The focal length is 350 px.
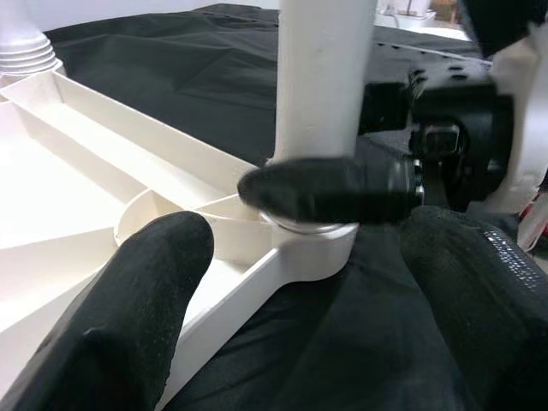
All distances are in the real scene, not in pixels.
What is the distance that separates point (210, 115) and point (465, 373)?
284mm

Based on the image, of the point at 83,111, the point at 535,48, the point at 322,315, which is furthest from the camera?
the point at 83,111

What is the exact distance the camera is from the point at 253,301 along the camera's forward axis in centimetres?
15.8

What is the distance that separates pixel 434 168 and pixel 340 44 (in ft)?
0.209

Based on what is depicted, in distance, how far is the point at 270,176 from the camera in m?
0.149

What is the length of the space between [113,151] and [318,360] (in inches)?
8.29

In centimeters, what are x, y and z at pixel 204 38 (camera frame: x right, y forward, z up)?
(-9.8, 47.5, 22.9)

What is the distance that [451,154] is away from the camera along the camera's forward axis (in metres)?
0.139

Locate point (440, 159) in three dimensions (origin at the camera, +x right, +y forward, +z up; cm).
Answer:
(6.9, 14.5, 1.9)

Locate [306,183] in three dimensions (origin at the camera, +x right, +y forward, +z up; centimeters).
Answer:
(1.2, 13.8, 0.9)

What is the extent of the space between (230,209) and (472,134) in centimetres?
11.0

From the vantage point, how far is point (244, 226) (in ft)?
0.558

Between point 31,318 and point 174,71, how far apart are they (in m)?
0.321

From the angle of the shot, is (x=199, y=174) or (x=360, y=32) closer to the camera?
(x=360, y=32)

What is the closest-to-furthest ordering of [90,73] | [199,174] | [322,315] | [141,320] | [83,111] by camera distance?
[141,320], [322,315], [199,174], [83,111], [90,73]

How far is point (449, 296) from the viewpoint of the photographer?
0.074m

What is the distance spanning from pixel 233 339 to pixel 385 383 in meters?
0.067

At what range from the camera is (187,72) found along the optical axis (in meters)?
0.376

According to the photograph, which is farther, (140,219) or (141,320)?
(140,219)

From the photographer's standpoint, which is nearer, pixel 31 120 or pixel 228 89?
pixel 31 120

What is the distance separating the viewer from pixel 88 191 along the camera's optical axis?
0.232m

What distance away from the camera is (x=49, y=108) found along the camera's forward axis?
30.2 centimetres

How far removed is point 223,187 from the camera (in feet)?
0.742
